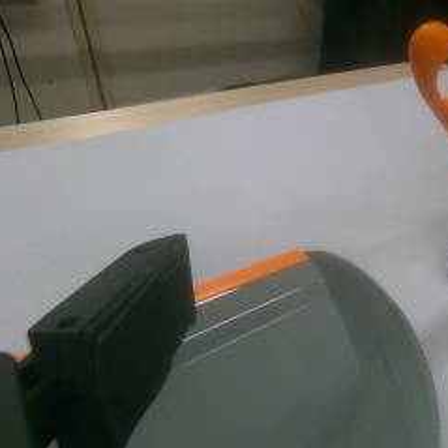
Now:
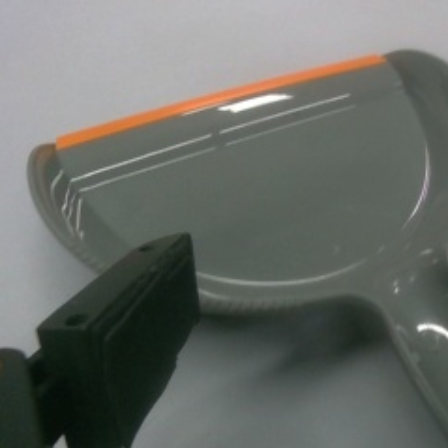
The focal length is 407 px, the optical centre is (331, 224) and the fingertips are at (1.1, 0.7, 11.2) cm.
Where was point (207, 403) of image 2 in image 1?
out of view
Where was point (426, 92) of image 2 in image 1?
[347, 292]
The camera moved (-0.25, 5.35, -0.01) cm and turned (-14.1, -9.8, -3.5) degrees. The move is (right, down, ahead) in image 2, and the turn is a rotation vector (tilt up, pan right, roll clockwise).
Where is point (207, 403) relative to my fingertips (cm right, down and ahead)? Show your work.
Match in image 1: out of view, so can't triangulate
Depth by eye ~ 12.2 cm
Right of the camera = (x - centre x) * depth / focal length = (207 - 331) * 12.2 / 407 = -3.7 cm
Down from the camera = (y - centre y) * depth / focal length = (403 - 224) * 12.2 / 407 = 5.4 cm
From the fingertips = (right, down, depth) - fingertips = (-3.7, 5.4, 12.2) - (1.1, 0.7, 11.2) = (-4.8, 4.7, 1.0) cm
Would the fingertips close on that exact spot? no
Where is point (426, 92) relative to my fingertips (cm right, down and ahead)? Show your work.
Match in image 1: (347, 292)
Lens distortion: small
Without the rotation = (347, 292) rotated by (14.1, 9.8, 3.5) degrees = (416, 194)
Shift in y = 194 - 92 = 102 px
Pixels from centre = 194 - 224 = -30 px
Depth = (focal length * move down - pixels from centre * move ahead) / shift = (407 * 5.35 - (-30) * (-0.01)) / 102 = (2177.45 - 0.3) / 102 = 2177.15 / 102 = 21.3 cm
Right of the camera = (x - centre x) * depth / focal length = (426 - 331) * 21.3 / 407 = 5.0 cm
Down from the camera = (y - centre y) * depth / focal length = (92 - 224) * 21.3 / 407 = -6.9 cm
From the fingertips = (right, down, depth) - fingertips = (5.0, -6.9, 21.3) - (1.1, 0.7, 11.2) = (3.9, -7.6, 10.1) cm
Would the fingertips close on that exact spot? no
